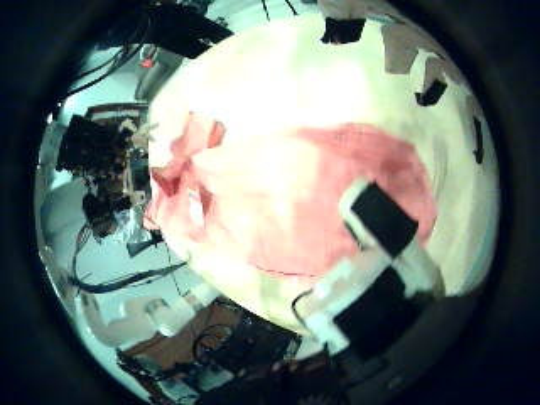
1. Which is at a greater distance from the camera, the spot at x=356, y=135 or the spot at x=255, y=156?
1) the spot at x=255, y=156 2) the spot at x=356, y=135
1
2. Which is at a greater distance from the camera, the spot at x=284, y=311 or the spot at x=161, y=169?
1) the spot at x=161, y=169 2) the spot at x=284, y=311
2
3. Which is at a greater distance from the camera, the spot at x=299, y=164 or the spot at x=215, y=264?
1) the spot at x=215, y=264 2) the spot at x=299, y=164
1
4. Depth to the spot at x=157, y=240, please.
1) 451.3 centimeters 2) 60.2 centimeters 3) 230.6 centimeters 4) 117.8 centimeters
4
